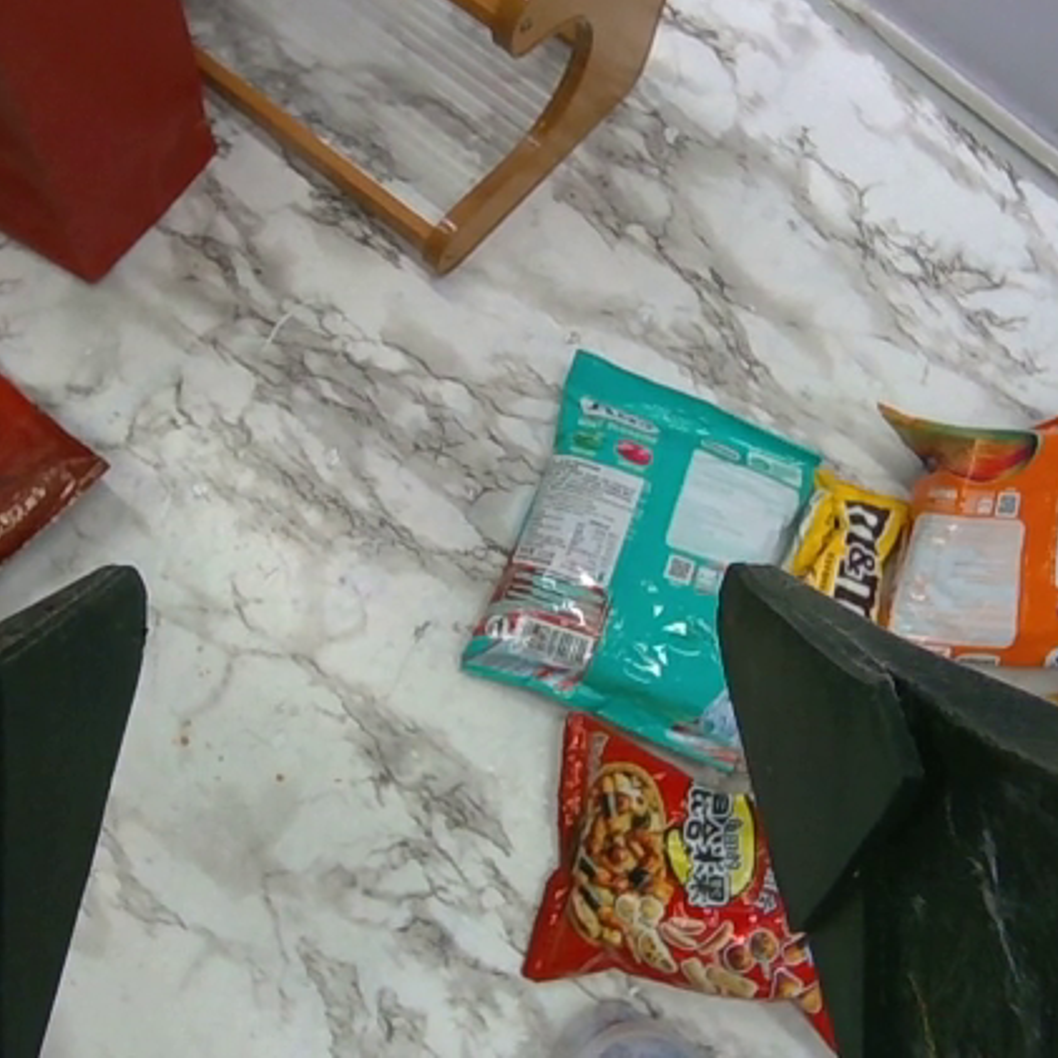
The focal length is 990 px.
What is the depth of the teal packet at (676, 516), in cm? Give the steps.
Actual size ≈ 16.5 cm
Opposite edges: (601, 718), (717, 407)
Size in pixels = √((717 − 601)² + (718 − 407)²) = 332 px
Distance from the camera = focal length × actual size ÷ size in pixels = 990 × 16.5 ÷ 332 = 49.2 cm
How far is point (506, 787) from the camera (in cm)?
46.0
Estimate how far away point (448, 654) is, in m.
0.479
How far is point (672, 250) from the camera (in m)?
0.563
